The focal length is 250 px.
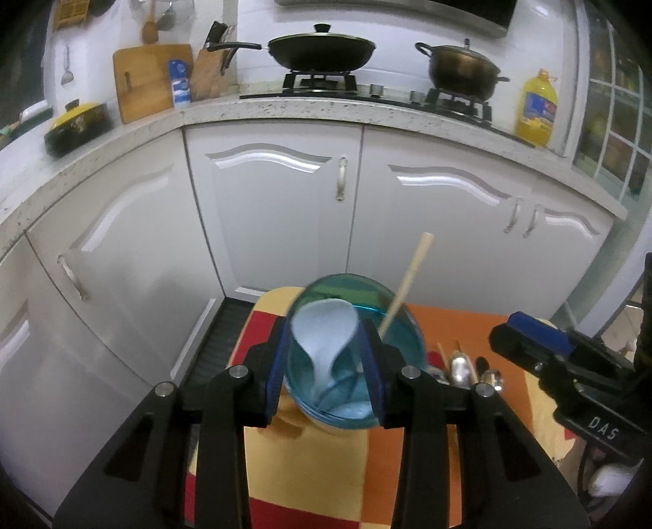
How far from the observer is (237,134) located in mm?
505

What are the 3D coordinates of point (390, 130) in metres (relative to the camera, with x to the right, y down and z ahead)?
(0.141, -0.278, 0.447)

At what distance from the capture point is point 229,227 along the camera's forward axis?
2.315ft

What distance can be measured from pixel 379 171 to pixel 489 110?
0.515m

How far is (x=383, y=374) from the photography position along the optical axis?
0.269ft

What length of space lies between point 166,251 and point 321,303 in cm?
55.3

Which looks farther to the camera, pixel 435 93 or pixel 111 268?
pixel 435 93

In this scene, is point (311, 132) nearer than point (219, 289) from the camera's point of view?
Yes

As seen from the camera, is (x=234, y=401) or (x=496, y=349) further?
(x=496, y=349)

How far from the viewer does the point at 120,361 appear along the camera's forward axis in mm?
406

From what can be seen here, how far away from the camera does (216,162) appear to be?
0.565 metres

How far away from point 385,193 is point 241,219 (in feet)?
1.299

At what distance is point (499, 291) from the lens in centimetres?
66.3

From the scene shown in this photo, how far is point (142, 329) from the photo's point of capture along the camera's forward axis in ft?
1.618

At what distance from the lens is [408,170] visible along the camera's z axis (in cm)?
50.0

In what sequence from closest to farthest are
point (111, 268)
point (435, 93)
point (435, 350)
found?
point (435, 350)
point (111, 268)
point (435, 93)

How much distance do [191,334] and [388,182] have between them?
0.742m

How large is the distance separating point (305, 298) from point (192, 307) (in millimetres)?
672

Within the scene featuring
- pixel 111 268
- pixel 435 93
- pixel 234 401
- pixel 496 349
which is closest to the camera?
pixel 234 401

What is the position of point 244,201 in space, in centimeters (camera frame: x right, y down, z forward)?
(-20.8, -17.5, 63.4)

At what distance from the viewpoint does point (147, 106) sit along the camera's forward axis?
0.557 meters

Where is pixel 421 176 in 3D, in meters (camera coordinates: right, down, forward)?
(0.221, -0.200, 0.503)

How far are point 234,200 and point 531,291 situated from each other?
99.0cm
